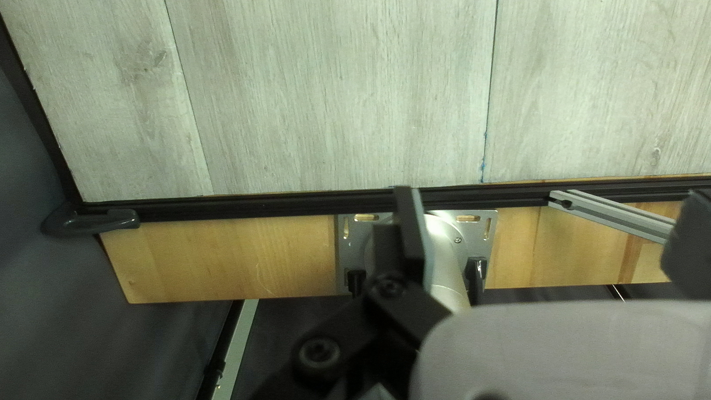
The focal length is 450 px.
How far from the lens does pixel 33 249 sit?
48.3 centimetres

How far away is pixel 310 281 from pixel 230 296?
0.112 meters

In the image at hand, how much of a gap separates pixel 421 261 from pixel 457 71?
37.3 cm

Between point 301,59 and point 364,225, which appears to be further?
point 364,225

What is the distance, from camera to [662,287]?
568mm

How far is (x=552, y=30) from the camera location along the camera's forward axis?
0.423 meters

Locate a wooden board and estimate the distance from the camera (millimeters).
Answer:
[242, 260], 568 millimeters

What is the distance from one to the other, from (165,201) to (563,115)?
0.449 meters

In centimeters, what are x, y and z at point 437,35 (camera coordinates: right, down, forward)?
(7.8, -15.7, 42.8)

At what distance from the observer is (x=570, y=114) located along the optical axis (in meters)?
0.461

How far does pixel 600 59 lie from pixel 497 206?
0.179 metres

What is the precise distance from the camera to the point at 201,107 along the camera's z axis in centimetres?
47.0

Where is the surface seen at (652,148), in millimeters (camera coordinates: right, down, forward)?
(320, -55, 477)

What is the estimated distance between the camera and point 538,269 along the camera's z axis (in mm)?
559

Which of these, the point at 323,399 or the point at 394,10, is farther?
the point at 394,10

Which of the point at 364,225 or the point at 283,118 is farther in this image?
the point at 364,225

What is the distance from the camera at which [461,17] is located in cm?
42.0

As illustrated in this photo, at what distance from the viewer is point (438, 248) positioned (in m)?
0.465
